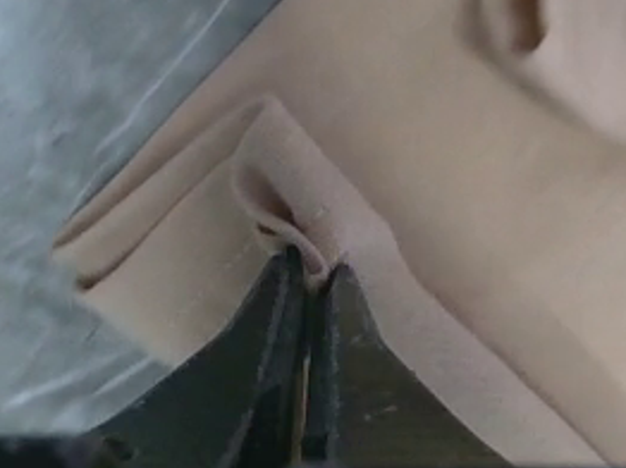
Operator: Checking: how far is pixel x=185, y=189 from my camera right now? A rough figure will do.
Robot: Along the camera's viewing axis, pixel x=185, y=189 is 18 centimeters out.
Operator: In three-dimensional space, how far apart are pixel x=115, y=388 and pixel x=132, y=220? A rough figure will do.
Robot: As the crow flies, pixel x=115, y=388 to pixel x=132, y=220 is 4 centimeters.
Operator: Which lies at a shorter distance from the camera: pixel x=347, y=411 or pixel x=156, y=44?
Robot: When pixel x=347, y=411 and pixel x=156, y=44 are compared by distance to the camera, the closer is pixel x=347, y=411.
